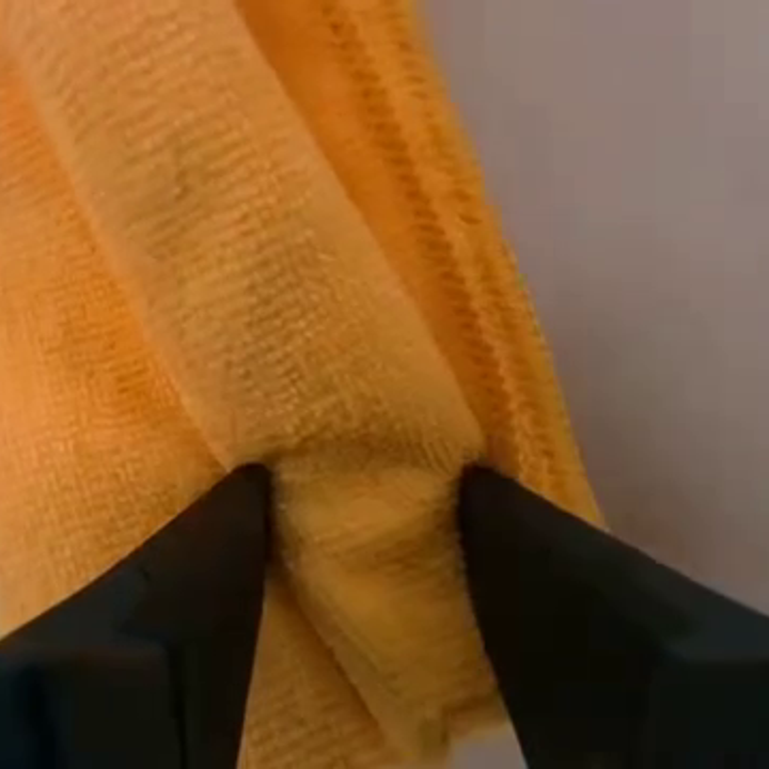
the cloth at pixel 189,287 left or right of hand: left
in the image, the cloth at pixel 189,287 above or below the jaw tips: above
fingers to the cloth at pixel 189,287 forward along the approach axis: 0.009 m
